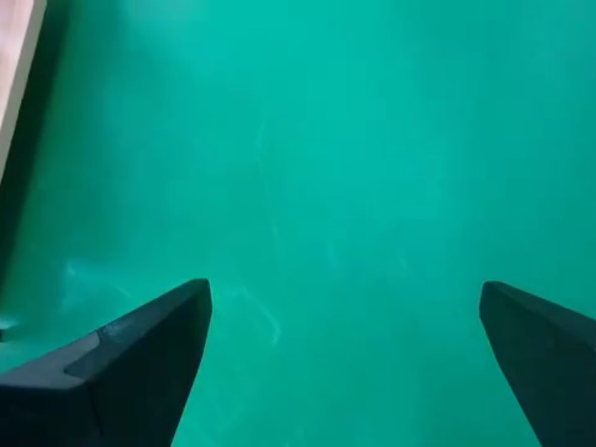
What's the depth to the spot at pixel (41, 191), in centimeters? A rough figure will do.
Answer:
37 centimeters
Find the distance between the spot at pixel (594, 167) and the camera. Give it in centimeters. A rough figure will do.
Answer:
26 centimeters
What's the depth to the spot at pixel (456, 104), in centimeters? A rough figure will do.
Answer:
30 centimeters
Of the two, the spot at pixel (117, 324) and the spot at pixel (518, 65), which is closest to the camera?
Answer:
the spot at pixel (117, 324)
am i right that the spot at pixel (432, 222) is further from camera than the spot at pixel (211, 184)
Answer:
no
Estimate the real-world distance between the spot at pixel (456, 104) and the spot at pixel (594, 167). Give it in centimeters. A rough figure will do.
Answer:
10 centimeters
